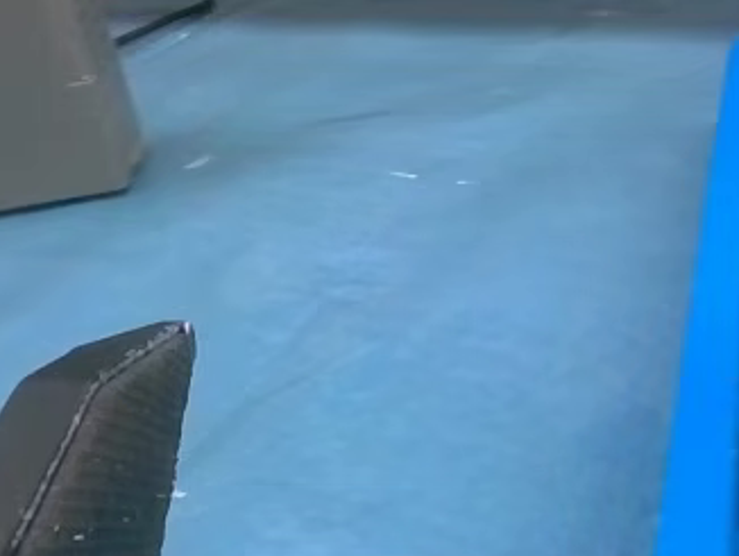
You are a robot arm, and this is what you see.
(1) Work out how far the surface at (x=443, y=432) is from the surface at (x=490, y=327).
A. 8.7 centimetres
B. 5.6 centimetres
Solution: B. 5.6 centimetres
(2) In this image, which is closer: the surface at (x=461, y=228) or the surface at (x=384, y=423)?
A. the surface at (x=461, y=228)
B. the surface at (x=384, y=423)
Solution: B. the surface at (x=384, y=423)
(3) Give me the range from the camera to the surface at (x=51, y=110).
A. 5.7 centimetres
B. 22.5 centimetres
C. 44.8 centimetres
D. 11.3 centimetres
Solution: C. 44.8 centimetres
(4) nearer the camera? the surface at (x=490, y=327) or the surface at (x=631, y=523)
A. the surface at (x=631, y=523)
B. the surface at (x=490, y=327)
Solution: A. the surface at (x=631, y=523)
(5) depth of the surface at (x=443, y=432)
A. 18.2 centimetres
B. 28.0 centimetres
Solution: B. 28.0 centimetres
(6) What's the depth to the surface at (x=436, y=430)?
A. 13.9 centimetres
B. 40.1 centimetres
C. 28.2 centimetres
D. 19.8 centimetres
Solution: C. 28.2 centimetres
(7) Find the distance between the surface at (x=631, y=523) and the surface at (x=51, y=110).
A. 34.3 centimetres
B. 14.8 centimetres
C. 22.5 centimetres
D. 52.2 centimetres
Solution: A. 34.3 centimetres
